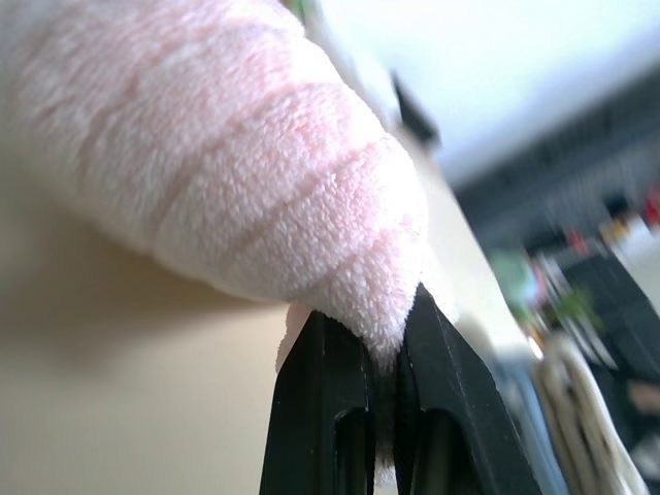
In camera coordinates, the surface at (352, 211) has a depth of 6.4 centimetres.
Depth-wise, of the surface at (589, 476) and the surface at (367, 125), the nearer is the surface at (367, 125).
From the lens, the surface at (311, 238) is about 6.3 centimetres away.
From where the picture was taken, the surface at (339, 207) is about 6.4 centimetres away.
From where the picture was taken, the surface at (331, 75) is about 7.9 centimetres away.
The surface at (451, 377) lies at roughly 6.2 centimetres from the camera.
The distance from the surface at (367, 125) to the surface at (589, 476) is 39.3 centimetres.
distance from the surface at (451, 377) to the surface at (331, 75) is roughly 6.0 centimetres
